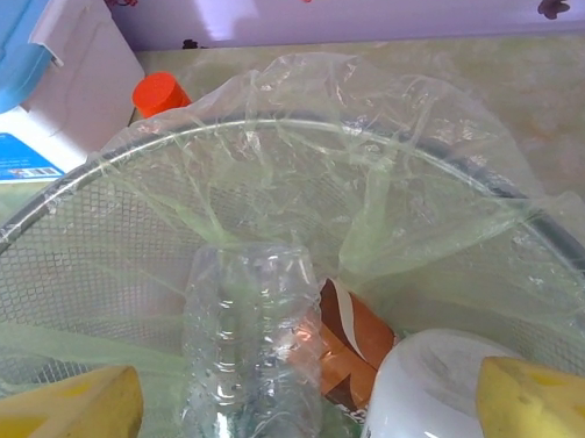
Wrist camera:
The photo places the white bottle seen at column 436, row 421 at a depth of 159mm.
The camera sees the spot at column 539, row 418 at a depth of 70mm.
The real-world distance between the white bottle seen at column 436, row 421 and the spot at column 262, row 413 is approximately 81mm.
In this image, the depth of the bin seen at column 76, row 241 is roughly 198mm.
